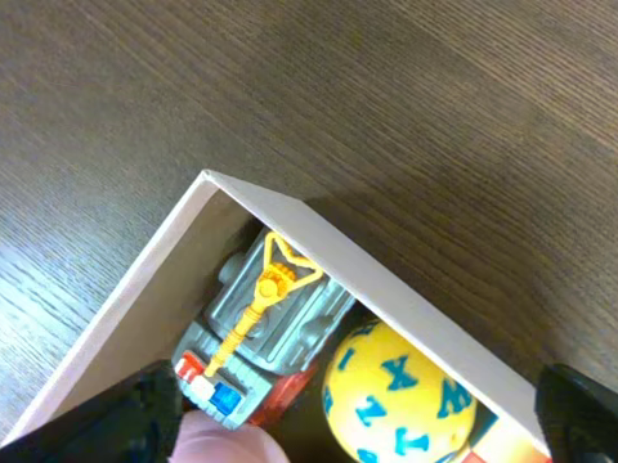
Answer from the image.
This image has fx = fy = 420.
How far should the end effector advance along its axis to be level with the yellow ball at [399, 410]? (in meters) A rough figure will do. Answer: approx. 0.04 m
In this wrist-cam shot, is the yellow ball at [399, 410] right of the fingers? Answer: yes
